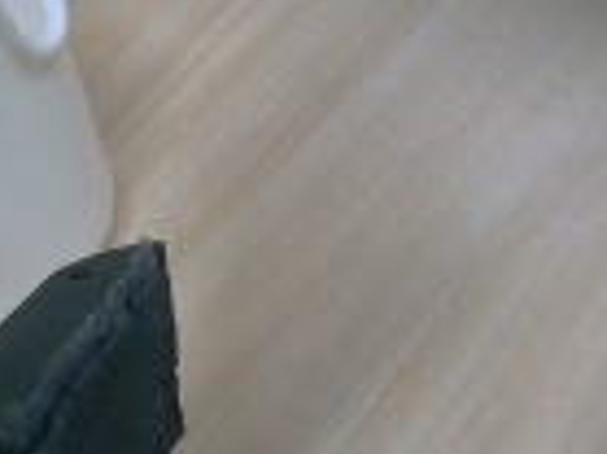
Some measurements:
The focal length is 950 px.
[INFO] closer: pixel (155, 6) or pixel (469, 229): pixel (469, 229)
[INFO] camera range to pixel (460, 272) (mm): 167
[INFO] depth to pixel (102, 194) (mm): 168
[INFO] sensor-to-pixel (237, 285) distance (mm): 173
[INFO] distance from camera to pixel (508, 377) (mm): 156
